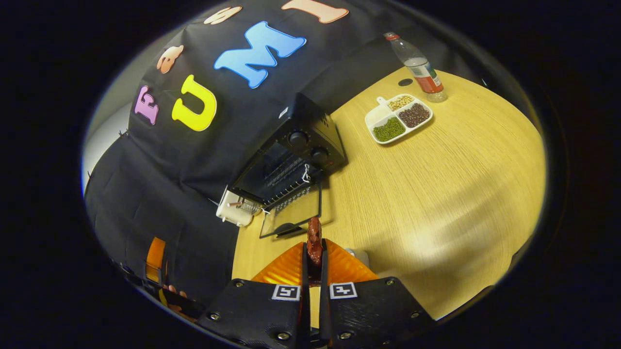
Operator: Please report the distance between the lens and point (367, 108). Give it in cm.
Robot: 42.9
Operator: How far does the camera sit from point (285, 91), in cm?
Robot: 53.9
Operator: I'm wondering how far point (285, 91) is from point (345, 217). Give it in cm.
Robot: 57.2
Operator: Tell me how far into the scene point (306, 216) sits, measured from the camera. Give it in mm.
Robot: 338
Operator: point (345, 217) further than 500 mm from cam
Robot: no
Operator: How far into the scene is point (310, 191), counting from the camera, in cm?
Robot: 38.1
